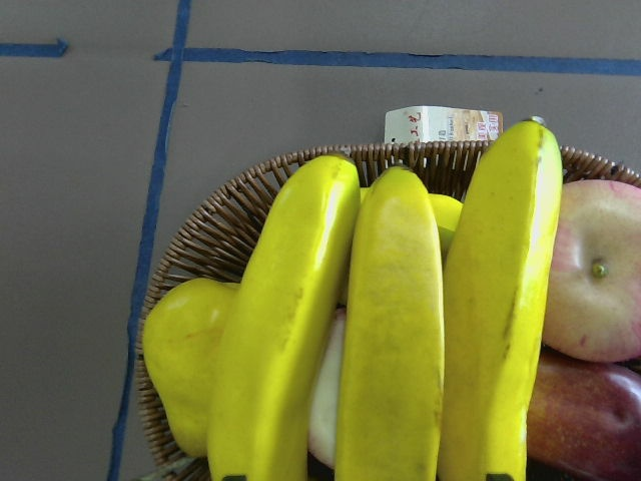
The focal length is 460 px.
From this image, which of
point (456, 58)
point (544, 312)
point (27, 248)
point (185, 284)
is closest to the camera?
point (544, 312)

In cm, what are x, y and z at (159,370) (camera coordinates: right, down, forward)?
(-7.6, 6.2, 21.8)

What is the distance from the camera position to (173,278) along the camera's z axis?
10.46 inches

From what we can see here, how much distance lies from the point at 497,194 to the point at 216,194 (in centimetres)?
14.9

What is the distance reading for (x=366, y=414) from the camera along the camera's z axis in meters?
0.168

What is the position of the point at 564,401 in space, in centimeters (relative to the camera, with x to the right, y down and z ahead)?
(10.7, 7.2, 20.4)

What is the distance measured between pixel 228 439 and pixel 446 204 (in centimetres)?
14.3

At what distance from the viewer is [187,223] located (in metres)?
0.263

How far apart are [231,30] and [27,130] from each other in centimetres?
16.6

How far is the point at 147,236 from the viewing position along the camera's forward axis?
1.030 ft

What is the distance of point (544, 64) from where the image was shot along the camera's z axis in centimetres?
29.1

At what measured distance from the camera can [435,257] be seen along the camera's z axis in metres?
0.181

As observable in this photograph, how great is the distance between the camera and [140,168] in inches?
12.63

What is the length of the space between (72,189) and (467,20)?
29.2 centimetres

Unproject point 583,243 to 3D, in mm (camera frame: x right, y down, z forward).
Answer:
(113, 2, 199)

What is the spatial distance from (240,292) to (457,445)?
10.6 centimetres

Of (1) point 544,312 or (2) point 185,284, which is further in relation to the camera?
(2) point 185,284

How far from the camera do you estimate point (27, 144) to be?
13.21 inches

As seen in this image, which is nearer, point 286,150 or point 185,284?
point 185,284

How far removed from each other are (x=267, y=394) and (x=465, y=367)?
77 mm

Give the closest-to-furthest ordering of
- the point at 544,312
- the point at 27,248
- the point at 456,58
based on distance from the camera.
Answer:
the point at 544,312 → the point at 456,58 → the point at 27,248

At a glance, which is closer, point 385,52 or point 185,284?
point 185,284

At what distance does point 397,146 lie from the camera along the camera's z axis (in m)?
0.250
